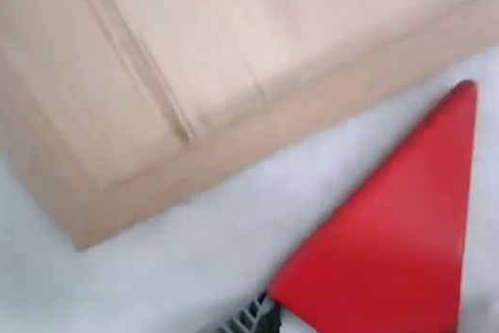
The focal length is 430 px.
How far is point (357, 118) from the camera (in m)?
0.104
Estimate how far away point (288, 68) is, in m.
0.096
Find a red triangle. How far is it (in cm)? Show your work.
Pixel: (372, 280)
Edges: (307, 239), (462, 253)
Apparent size = √((462 − 307)² + (253 − 239)²) = 156 px
True size ≈ 4.2 cm
Distance = focal length × true size ÷ apparent size = 430 × 4.2 ÷ 156 = 11.6 cm
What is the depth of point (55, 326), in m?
0.124
